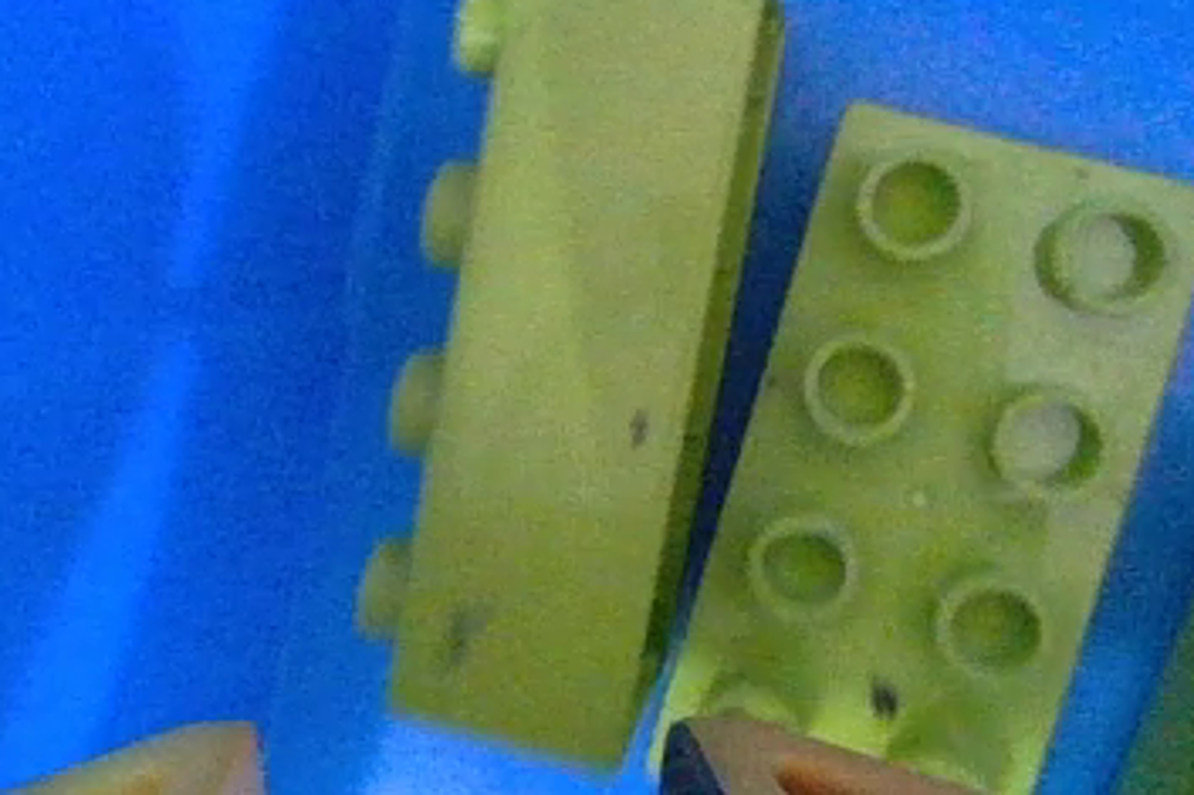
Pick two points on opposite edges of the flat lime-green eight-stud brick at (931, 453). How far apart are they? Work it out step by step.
Actual span ≈ 3.1 cm
Edge pixels: (754, 400), (1123, 512)
Span in pixels = √((1123 - 754)² + (512 - 400)²) = 386 px
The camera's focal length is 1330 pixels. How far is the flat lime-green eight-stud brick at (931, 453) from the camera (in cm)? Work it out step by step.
Depth = focal length × actual span / span in pixels = 1330 × 3.1 / 386 = 10.7 cm
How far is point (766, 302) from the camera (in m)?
0.13
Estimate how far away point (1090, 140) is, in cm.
11.9
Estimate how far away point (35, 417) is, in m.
0.09
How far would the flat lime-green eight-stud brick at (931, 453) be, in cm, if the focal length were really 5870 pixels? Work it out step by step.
Depth = focal length × actual span / span in pixels = 5870 × 3.1 / 386 = 47.1 cm
